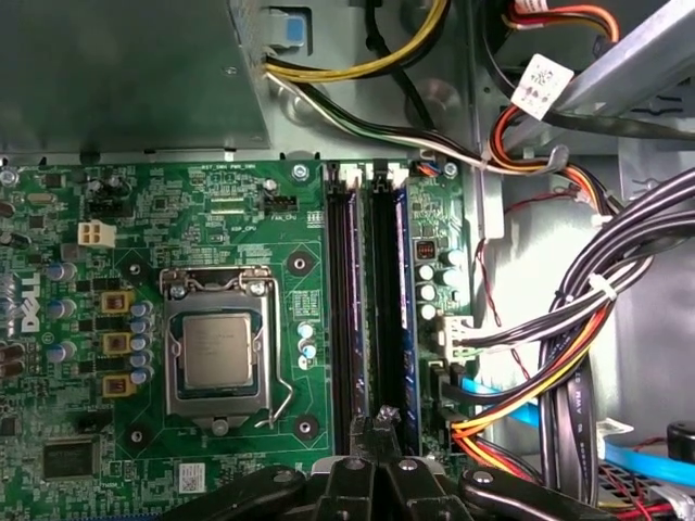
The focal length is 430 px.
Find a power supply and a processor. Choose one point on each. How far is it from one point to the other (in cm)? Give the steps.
Power supply: pixel (131, 76), depth ≈ 13.9 cm
Processor: pixel (218, 352), depth ≈ 19.1 cm
Offset across the image ≈ 10.1 cm
Depth offset = 19.1 - 13.9 = 5.2 cm
Distance = √(offset across the image² + depth offset²) = √(10.1² + 5.2²) = 11.4 cm
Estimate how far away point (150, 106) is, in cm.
16.2
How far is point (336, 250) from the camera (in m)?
0.199
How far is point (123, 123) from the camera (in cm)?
17.6
